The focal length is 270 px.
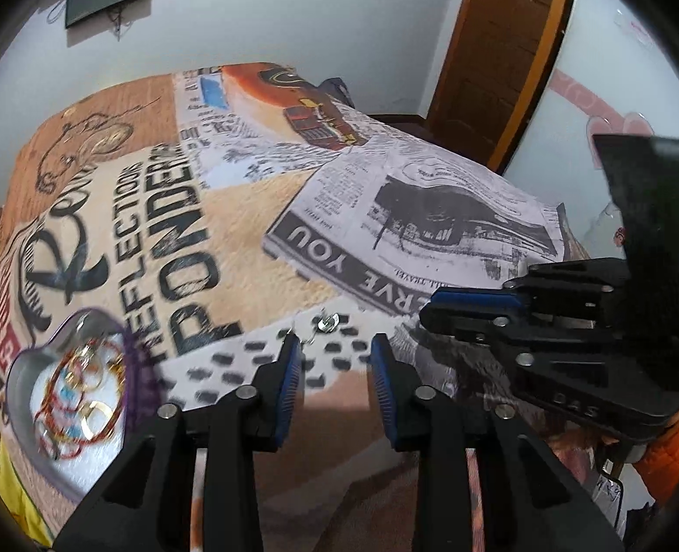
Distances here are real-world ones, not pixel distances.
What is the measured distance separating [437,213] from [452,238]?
0.031 metres

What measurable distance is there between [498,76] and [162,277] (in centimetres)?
198.5

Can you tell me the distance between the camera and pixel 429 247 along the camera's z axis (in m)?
0.206

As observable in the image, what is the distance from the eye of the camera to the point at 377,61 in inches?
51.99

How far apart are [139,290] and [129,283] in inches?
0.40

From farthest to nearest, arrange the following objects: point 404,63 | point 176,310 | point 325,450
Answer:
point 404,63
point 176,310
point 325,450

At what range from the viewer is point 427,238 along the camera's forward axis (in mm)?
211

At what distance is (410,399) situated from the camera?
7.7cm

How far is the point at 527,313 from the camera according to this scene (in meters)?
0.119

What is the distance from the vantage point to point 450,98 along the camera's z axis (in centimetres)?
154.1

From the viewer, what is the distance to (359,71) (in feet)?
4.371

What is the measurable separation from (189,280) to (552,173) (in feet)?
3.808

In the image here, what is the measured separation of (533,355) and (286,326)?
0.128 m

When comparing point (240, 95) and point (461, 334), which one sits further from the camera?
point (240, 95)

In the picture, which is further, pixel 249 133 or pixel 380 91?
pixel 380 91

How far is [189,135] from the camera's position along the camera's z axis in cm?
32.7

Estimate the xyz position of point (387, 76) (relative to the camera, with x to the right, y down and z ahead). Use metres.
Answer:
(0.335, -1.371, 1.446)

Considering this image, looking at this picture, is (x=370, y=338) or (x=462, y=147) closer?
(x=370, y=338)

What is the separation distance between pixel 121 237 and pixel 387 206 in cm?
21.4

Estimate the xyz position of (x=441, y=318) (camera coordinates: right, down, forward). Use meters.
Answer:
(0.057, 0.024, 0.141)

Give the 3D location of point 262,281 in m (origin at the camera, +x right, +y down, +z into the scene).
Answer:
(-0.048, 0.003, 0.162)

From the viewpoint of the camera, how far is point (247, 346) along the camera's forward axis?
13.9 centimetres

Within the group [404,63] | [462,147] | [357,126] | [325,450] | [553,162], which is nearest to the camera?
[325,450]
